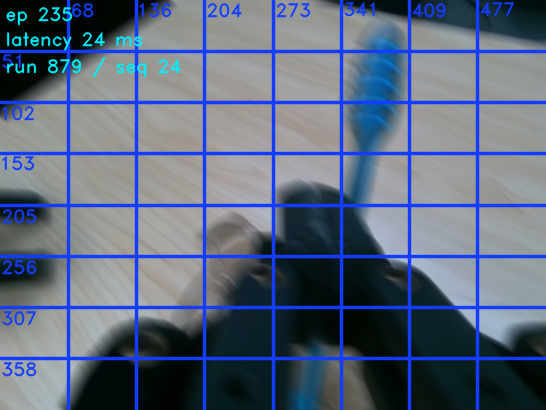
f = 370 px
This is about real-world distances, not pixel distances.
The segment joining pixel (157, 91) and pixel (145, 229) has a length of 18.2 cm.
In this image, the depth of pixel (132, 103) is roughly 39.6 cm.
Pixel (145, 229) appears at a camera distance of 28.6 cm.
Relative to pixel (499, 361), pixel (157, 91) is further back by 34.7 cm.
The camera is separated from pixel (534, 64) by 29.9 cm.
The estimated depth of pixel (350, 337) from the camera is 8.0 cm.
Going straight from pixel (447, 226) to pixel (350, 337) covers 17.8 cm.
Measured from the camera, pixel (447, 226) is 23.1 cm away.
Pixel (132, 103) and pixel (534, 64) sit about 37.8 cm from each other.
